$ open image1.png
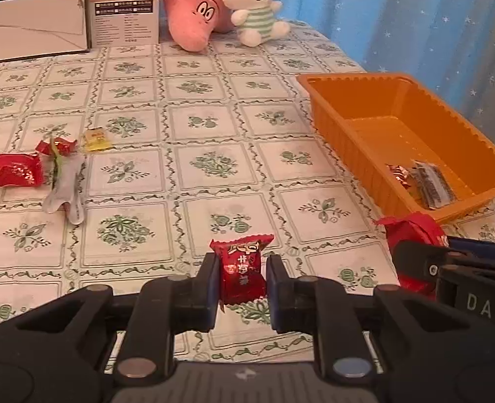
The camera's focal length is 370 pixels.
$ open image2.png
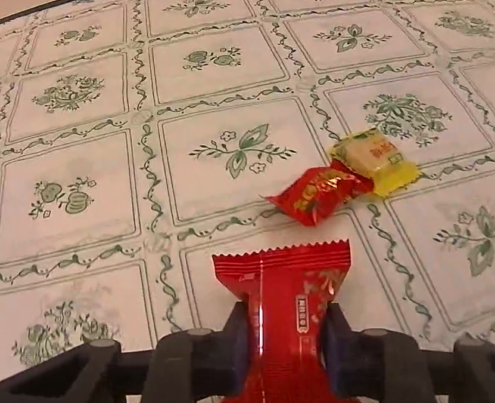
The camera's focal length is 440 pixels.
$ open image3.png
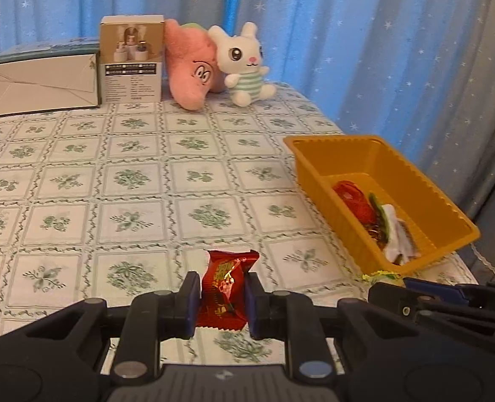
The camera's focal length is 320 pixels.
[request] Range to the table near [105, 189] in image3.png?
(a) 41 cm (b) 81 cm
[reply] (a) 41 cm
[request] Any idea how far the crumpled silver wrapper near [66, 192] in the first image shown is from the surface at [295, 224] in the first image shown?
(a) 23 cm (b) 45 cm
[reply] (a) 23 cm
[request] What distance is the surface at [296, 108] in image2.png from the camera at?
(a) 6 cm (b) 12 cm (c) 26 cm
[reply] (c) 26 cm
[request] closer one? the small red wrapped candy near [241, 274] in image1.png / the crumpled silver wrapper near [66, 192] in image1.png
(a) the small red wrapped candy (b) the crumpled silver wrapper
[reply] (a) the small red wrapped candy
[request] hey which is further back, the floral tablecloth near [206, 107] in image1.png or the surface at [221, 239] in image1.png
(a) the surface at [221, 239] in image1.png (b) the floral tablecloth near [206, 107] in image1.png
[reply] (b) the floral tablecloth near [206, 107] in image1.png
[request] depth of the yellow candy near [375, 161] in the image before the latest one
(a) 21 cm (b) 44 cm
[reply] (a) 21 cm
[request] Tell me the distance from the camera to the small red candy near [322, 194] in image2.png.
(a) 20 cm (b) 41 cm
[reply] (a) 20 cm
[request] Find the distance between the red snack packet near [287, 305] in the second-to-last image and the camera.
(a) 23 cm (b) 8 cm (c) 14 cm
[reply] (c) 14 cm
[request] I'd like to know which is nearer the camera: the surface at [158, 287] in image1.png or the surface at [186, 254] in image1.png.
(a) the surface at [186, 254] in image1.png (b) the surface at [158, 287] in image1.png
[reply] (b) the surface at [158, 287] in image1.png
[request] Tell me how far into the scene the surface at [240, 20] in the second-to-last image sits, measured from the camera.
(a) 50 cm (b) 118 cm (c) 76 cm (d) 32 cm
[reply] (d) 32 cm
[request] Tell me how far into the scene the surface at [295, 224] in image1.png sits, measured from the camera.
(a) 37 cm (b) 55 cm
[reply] (a) 37 cm
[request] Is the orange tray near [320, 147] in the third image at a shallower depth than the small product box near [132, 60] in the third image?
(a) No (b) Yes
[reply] (b) Yes
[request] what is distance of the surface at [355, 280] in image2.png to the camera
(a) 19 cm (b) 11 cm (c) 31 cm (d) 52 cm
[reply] (a) 19 cm
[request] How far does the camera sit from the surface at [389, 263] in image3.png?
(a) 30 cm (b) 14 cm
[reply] (a) 30 cm
